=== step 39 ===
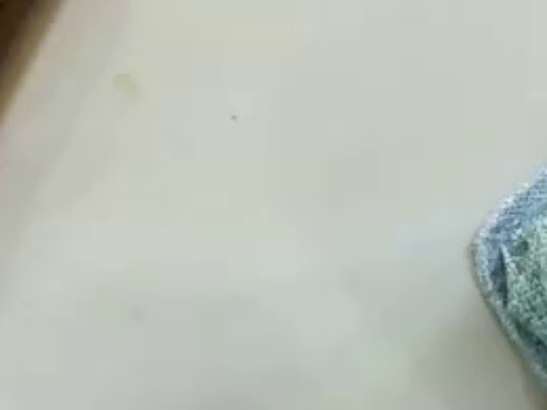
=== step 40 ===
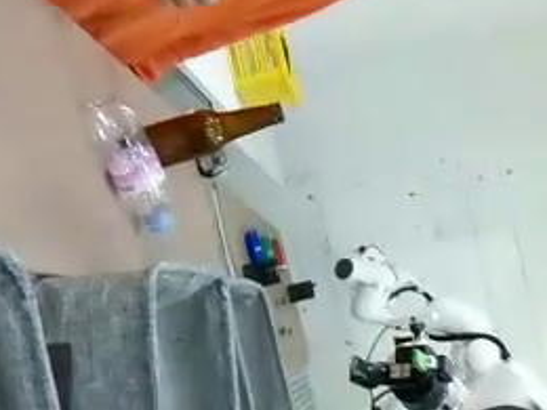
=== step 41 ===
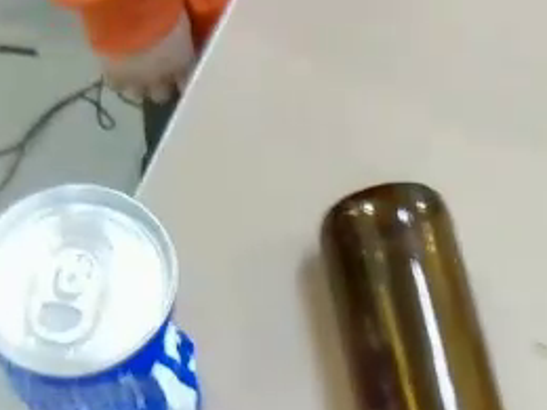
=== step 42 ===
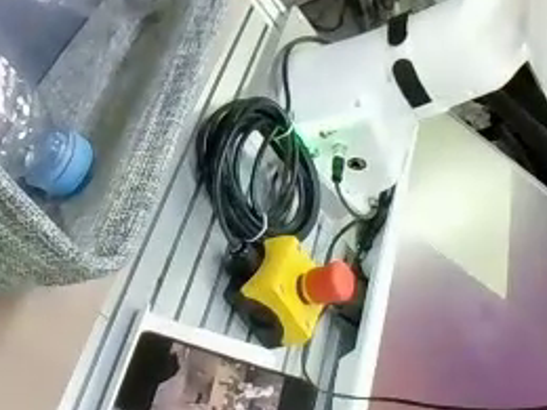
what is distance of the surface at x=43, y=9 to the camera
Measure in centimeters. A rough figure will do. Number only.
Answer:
41
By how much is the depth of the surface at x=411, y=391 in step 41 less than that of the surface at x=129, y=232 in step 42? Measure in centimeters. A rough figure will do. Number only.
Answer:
6
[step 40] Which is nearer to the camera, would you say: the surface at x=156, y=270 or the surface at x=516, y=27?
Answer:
surface at x=156, y=270
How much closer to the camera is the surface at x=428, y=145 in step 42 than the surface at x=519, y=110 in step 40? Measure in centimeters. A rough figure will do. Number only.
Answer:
247
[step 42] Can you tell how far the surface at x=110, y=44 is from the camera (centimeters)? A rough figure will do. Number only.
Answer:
45
